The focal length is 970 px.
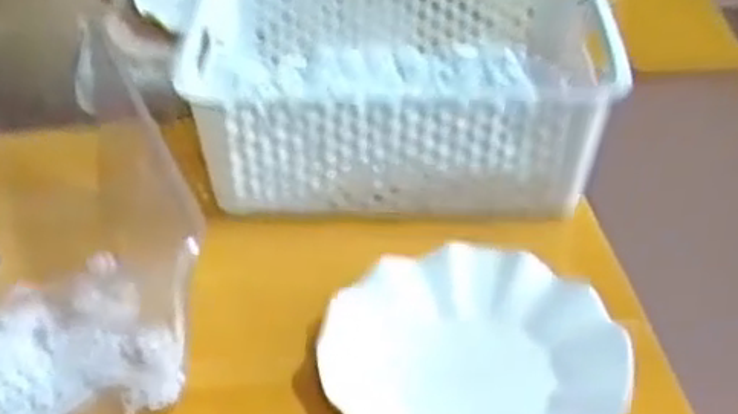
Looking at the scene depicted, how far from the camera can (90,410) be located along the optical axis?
57.4cm

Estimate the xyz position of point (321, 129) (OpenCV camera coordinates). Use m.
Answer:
(-0.034, -0.053, 0.680)

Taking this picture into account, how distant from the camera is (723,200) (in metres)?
1.826

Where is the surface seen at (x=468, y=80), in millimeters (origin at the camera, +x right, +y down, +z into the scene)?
(78, -101, 807)

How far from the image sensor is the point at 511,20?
32.96 inches

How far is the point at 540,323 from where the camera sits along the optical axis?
24.79 inches

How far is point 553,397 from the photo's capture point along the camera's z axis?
588mm

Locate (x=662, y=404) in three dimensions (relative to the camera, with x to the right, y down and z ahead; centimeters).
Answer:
(17.1, 11.6, 57.4)

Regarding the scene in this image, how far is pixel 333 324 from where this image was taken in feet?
2.012

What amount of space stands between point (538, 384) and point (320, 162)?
8.73 inches

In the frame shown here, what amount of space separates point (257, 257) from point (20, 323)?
0.873 feet

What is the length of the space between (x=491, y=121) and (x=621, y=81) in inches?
3.41

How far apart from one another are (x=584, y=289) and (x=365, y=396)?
0.163 meters

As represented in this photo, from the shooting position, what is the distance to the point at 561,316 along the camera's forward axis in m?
0.627

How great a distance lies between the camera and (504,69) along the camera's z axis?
812 millimetres

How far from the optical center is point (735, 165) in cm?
179.7
